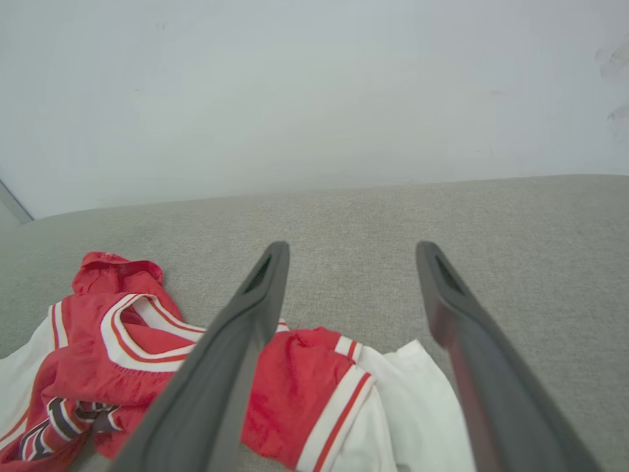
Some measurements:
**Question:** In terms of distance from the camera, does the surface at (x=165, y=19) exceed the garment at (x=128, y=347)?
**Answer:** Yes

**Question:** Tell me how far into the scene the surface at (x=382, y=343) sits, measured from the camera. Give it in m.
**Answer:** 0.240 metres

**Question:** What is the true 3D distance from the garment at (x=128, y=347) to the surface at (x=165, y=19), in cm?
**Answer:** 55.9 centimetres

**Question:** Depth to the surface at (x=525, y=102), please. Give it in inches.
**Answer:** 19.2 inches

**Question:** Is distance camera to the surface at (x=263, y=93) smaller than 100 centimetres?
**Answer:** Yes

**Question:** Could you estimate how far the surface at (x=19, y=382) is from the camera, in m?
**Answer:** 0.293 metres

